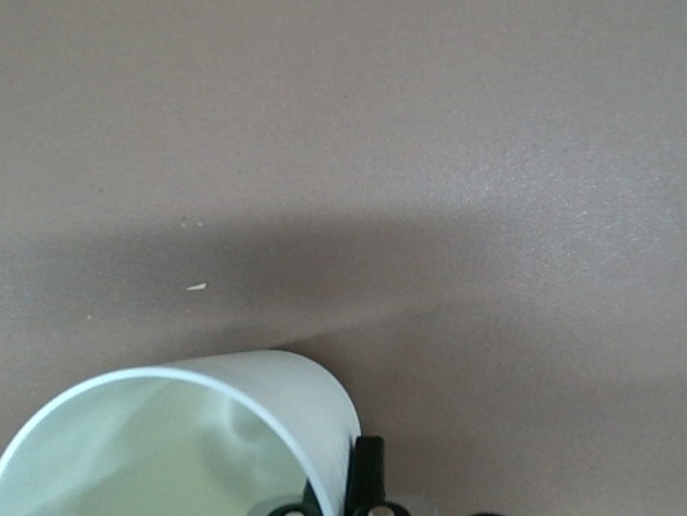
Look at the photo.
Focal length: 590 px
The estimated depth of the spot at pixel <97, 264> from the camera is 20.5 centimetres.
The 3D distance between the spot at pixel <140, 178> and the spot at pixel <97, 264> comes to 3.2 centimetres.
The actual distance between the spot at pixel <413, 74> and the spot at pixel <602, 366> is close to 11.1 centimetres.
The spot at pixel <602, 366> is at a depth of 18.3 centimetres.
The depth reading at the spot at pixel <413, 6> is 18.9 centimetres.
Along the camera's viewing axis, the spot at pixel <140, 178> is 20.2 centimetres out.
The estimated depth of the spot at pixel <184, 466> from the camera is 18.4 centimetres.
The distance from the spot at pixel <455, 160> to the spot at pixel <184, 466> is 12.7 centimetres.
